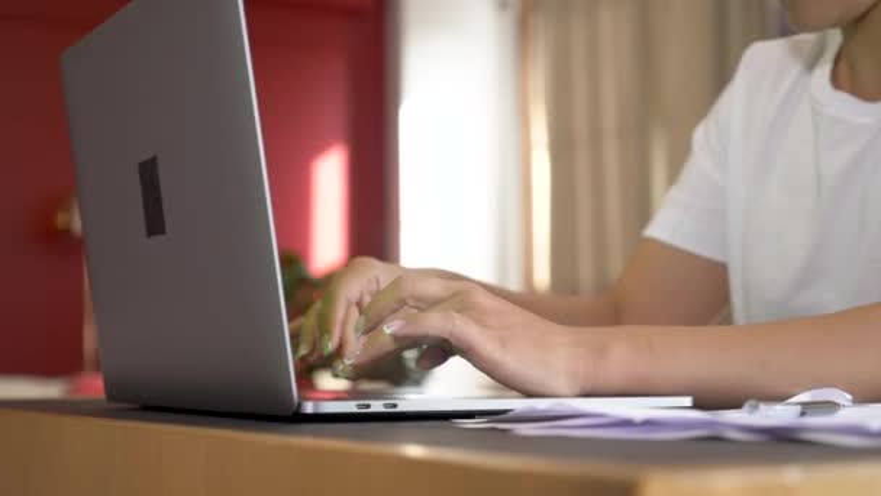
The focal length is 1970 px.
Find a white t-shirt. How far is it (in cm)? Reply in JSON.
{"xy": [784, 187], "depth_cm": 169.0}
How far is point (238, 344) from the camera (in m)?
1.170
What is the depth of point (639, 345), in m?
1.202
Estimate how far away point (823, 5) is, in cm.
158.3
